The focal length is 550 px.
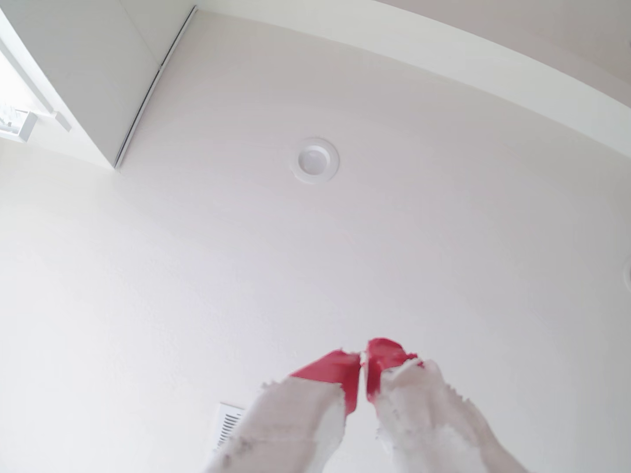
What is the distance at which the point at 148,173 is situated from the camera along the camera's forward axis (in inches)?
24.93

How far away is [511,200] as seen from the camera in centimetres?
63.0

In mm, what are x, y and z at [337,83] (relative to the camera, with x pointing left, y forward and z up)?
(-28, 663, 194)

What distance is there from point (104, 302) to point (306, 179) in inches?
11.13

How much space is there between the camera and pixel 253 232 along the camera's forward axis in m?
0.617

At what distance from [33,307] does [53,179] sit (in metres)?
0.170

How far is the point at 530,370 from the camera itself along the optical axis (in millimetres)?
580

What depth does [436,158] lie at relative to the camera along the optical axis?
0.641 metres

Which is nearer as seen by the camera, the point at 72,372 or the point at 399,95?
the point at 72,372

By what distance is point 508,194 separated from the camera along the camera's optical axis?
632mm

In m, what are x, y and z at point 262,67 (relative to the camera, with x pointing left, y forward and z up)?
(0.068, 0.668, 0.220)

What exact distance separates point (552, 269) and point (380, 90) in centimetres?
31.2

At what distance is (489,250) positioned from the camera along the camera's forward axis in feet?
2.015

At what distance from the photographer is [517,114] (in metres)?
0.662

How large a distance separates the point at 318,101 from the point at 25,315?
46.4cm

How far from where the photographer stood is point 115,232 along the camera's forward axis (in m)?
0.617

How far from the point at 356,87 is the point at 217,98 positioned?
176 millimetres

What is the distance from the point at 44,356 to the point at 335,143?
449 millimetres

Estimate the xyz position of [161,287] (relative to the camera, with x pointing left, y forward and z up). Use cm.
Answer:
(17.7, 60.2, -5.8)
